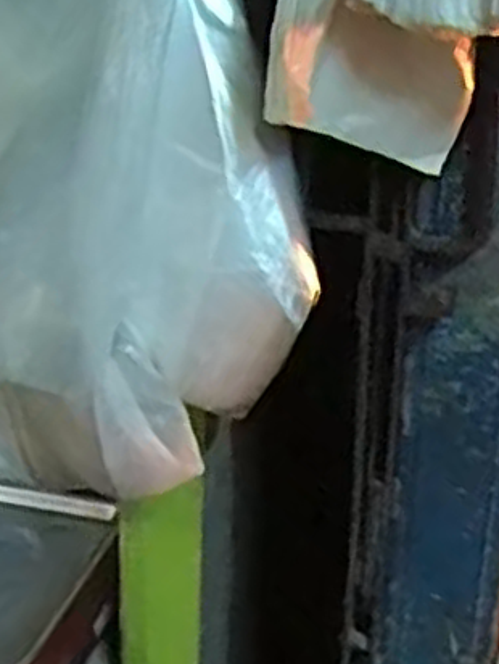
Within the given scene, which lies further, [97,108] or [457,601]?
[457,601]

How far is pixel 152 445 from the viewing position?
2.226 feet

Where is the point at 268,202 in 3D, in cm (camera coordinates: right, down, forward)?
(1.2, -8.5, 67.7)

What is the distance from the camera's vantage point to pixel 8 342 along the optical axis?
0.744 metres

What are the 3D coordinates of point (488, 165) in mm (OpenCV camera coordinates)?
(169, -117, 721)

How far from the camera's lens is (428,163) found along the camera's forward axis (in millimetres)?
693

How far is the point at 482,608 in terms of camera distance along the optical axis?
0.886 meters

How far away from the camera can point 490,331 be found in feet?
2.566

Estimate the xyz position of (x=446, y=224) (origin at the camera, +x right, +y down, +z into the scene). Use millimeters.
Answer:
(143, -78, 748)

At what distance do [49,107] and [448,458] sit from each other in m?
0.408

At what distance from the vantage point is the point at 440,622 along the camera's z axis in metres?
0.890

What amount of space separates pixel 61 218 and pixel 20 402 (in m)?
0.146

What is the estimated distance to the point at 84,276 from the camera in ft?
2.255

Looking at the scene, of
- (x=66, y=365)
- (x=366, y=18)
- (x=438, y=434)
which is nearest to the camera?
(x=366, y=18)

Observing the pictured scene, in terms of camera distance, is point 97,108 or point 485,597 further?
point 485,597

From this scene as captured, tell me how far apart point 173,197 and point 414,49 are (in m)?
0.182

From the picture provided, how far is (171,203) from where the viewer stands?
0.669 meters

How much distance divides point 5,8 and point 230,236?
208 mm

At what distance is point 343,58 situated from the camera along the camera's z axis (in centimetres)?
64.5

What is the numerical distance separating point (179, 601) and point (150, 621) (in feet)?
0.112

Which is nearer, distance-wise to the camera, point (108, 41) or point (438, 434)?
point (108, 41)

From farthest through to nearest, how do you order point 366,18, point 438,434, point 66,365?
point 438,434, point 66,365, point 366,18

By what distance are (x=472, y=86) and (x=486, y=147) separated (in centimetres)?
5.6
